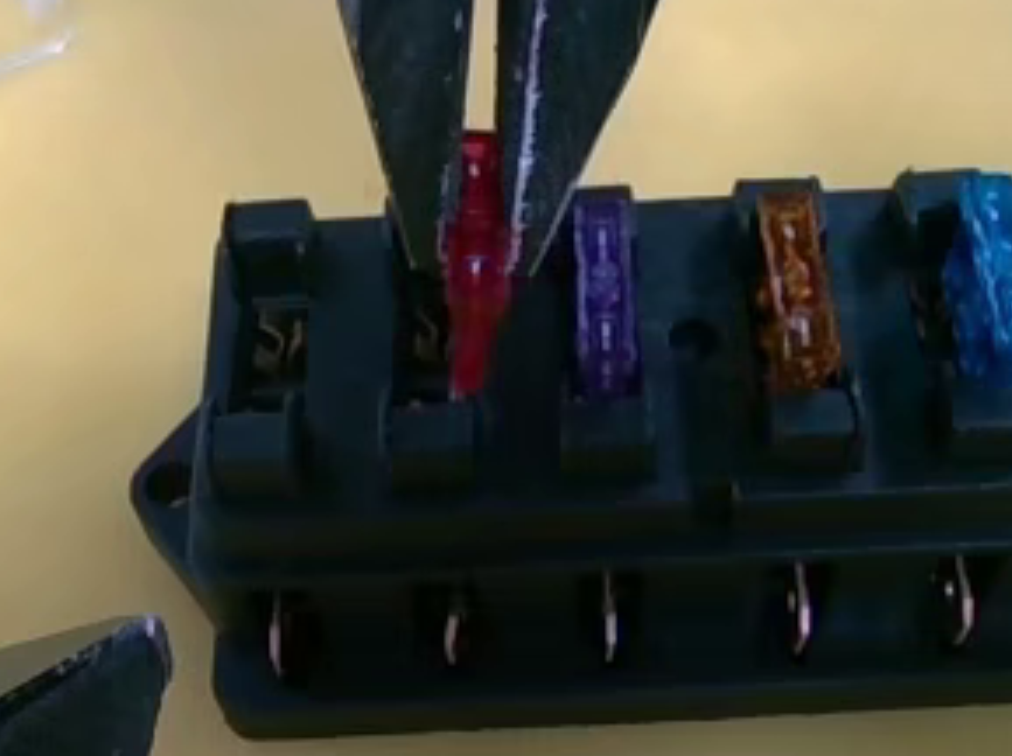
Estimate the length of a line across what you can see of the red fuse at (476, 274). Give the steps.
Actual span: about 2.2 cm
Edge pixels: (476, 131), (476, 390)
Apparent span = 390 - 131 = 259 px
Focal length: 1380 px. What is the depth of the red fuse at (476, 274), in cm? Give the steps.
Distance = focal length * actual span / apparent span = 1380 * 2.2 / 259 = 11.7 cm
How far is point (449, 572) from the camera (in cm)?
12.2
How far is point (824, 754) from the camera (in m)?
0.133
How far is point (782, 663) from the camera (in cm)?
13.1
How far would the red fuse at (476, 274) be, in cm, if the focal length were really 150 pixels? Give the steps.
Distance = focal length * actual span / apparent span = 150 * 2.2 / 259 = 1.3 cm
